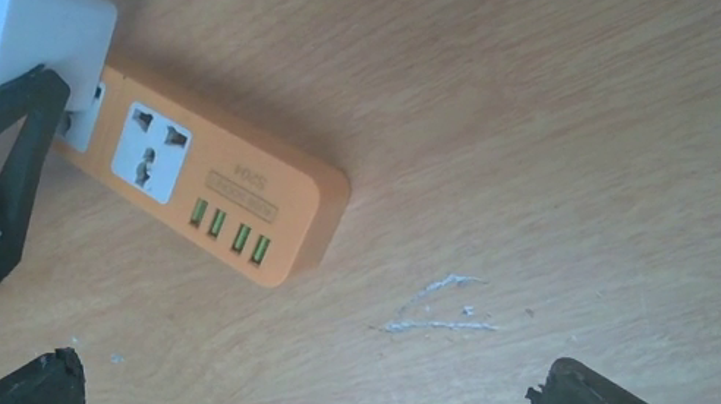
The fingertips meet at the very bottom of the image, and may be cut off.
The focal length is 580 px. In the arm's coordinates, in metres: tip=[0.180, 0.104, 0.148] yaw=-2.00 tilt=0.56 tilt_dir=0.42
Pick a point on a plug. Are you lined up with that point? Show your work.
Plug: at (25, 35)
Going straight down, the gripper lands at: (466, 241)
Offset right in the picture ≈ -0.146 m
Offset up in the picture ≈ 0.077 m
Picture right, in the arm's axes = (cos(yaw), sin(yaw)) = (cos(-2.00), sin(-2.00)) = (-0.416, -0.909)
Picture up, in the arm's axes = (-sin(yaw), cos(yaw)) = (0.909, -0.416)
Move = offset right · picture right + offset up · picture up = -0.146 · (-0.416, -0.909) + 0.077 · (0.909, -0.416) = (0.131, 0.101) m
New position = tip + move = (0.180, 0.104) + (0.131, 0.101) = (0.311, 0.205) m
Distance to move = √(0.131² + 0.101²) = 0.165 m
Lined up (within 0.02 m)? 0.165 ≥ 0.02, so no
